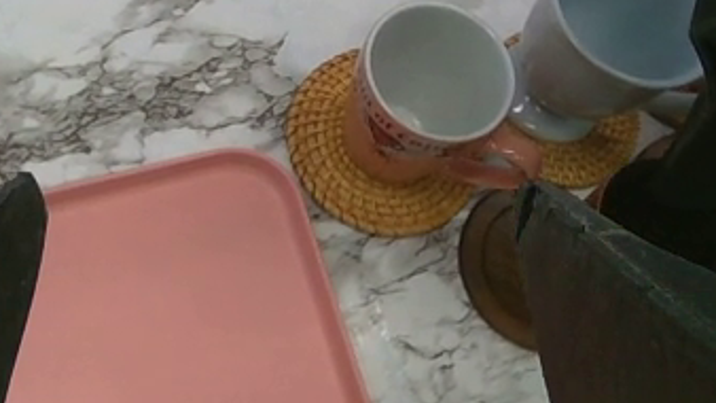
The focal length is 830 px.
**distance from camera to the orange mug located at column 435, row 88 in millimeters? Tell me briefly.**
Looks like 397 millimeters.

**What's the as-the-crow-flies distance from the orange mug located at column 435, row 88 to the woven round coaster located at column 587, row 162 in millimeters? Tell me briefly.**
About 122 millimeters apart.

